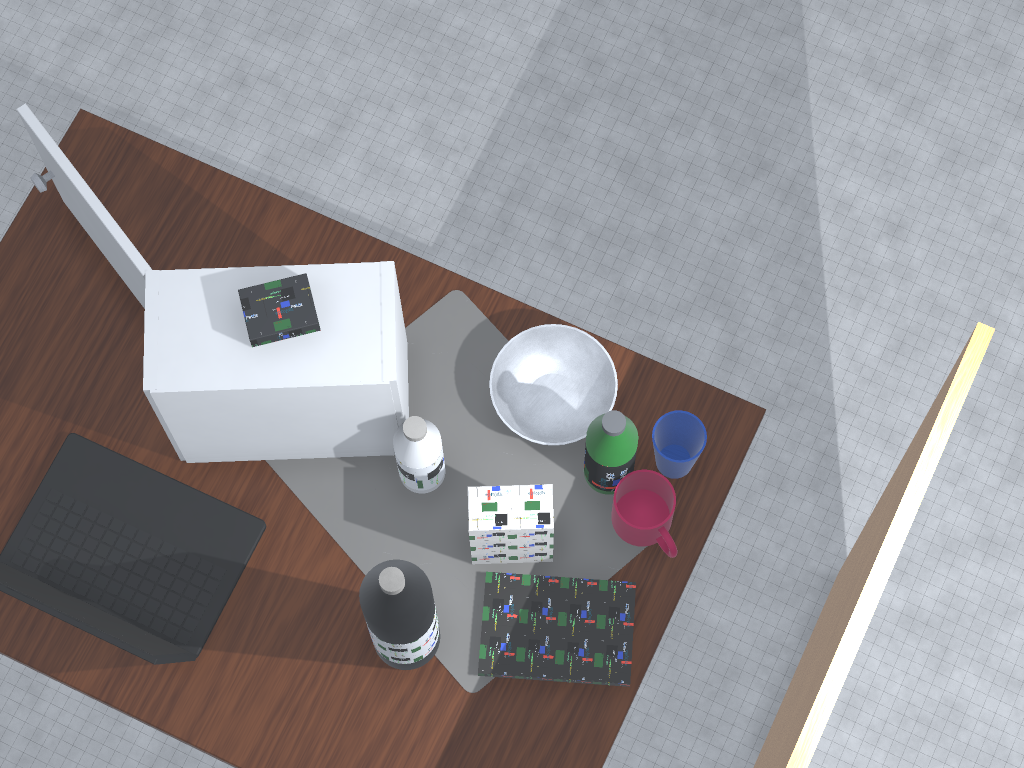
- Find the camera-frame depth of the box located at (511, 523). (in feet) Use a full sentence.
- From the lens, the box located at (511, 523) is about 8.6ft away.
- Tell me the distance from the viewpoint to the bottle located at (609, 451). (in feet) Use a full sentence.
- Seen from the camera, the bottle located at (609, 451) lies at a depth of 8.7ft.
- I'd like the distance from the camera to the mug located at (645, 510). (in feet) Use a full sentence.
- From the lens, the mug located at (645, 510) is about 9.2ft away.
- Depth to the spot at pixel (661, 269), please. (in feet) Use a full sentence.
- Seen from the camera, the spot at pixel (661, 269) lies at a depth of 11.8ft.
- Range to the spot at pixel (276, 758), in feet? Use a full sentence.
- Relative to the camera, the spot at pixel (276, 758) sits at a depth of 8.9ft.
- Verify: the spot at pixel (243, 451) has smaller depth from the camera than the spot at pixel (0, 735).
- Yes.
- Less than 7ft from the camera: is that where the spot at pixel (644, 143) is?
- No.
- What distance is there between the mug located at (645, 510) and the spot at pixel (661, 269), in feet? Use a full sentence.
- The distance from the mug located at (645, 510) to the spot at pixel (661, 269) is 2.9ft.
